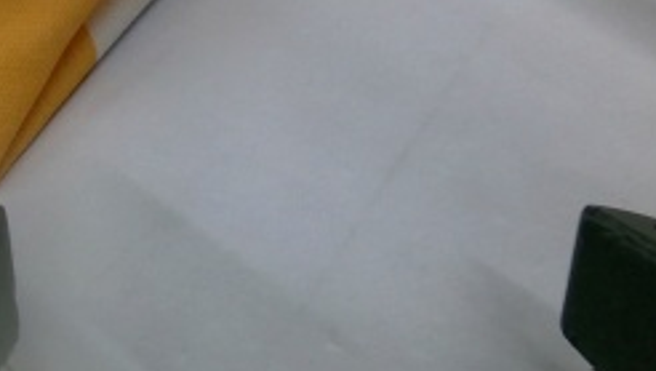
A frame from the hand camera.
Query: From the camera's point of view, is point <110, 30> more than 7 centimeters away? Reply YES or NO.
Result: YES
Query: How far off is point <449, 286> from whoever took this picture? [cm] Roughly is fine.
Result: The depth is 12 centimeters.
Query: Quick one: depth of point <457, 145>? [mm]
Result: Point <457, 145> sits about 132 millimeters away.
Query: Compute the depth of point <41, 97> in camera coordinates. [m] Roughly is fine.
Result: I'd estimate 0.12 meters.
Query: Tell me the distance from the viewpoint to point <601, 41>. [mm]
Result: Maybe 145 millimeters.
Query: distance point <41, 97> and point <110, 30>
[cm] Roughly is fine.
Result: The distance is about 2 centimeters.
